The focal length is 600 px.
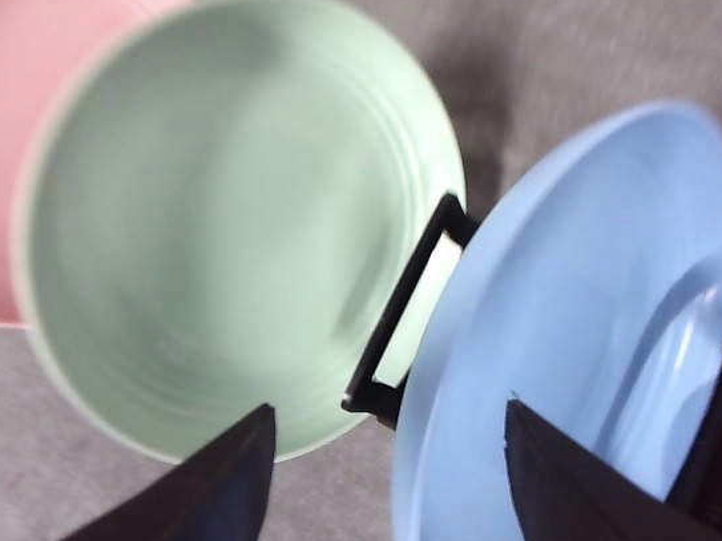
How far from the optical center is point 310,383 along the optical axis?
291 millimetres

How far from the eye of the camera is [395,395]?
29.1 centimetres

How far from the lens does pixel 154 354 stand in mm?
250

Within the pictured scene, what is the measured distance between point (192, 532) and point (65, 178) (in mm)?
163

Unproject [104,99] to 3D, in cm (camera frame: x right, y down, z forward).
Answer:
(-8.7, -5.8, 20.9)

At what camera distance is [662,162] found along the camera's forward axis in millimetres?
216

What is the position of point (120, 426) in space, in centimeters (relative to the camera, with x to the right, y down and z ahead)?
(-9.0, 5.8, 22.9)

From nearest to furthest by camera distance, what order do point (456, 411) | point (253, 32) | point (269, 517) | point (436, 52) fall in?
point (456, 411)
point (253, 32)
point (269, 517)
point (436, 52)

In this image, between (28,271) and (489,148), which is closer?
(28,271)

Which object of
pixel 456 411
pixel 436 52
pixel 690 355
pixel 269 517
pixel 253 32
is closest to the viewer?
pixel 456 411

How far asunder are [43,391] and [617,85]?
0.386m

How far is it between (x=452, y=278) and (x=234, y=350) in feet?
0.461

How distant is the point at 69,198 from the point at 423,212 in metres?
0.157

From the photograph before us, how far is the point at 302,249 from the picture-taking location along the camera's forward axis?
11.44 inches

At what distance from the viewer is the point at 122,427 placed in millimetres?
229

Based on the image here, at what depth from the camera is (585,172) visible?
0.195 meters

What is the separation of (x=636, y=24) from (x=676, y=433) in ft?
0.748

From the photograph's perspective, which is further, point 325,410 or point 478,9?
point 478,9

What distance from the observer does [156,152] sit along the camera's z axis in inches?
9.31

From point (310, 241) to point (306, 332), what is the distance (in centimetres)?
4.5

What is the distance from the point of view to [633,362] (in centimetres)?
27.1

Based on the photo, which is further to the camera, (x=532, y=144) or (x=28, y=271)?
(x=532, y=144)

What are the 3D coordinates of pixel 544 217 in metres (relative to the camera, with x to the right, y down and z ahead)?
(0.060, -0.017, 0.195)
